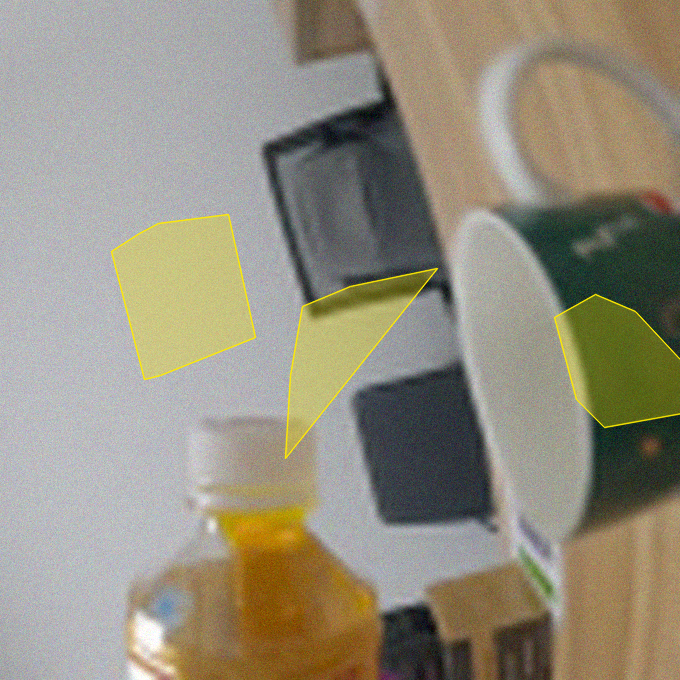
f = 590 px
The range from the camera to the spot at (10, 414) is one hundred fifty-two centimetres.
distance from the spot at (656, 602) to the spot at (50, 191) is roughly one hundred sixty-nine centimetres
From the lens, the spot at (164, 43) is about one hundred fifty-two centimetres away.
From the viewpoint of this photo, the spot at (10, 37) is one hundred twenty-six centimetres away.
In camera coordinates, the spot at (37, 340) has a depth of one hundred fifty-two centimetres.
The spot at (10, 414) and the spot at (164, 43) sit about one hundred nineteen centimetres from each other.
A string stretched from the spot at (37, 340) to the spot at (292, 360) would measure seventy-three centimetres.
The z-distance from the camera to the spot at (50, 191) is one hundred fifty-one centimetres.
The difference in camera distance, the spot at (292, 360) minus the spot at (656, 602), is one hundred thirty centimetres.
